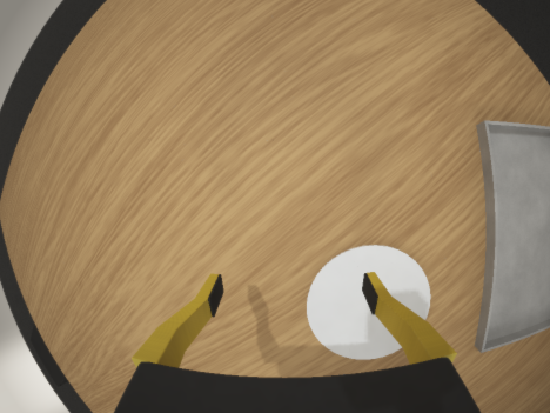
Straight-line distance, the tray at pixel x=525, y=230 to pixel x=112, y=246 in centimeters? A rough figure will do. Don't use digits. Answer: Forty-three centimetres
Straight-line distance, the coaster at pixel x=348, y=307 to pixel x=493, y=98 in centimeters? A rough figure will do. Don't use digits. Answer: Twenty-three centimetres
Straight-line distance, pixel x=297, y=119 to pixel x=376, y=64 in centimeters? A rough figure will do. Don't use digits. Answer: Nine centimetres
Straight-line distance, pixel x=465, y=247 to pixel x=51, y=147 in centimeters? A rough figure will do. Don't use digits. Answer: Fifty-five centimetres
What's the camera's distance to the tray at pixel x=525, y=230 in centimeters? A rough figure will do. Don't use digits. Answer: Fourteen centimetres
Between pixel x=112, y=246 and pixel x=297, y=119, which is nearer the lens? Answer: Pixel x=297, y=119
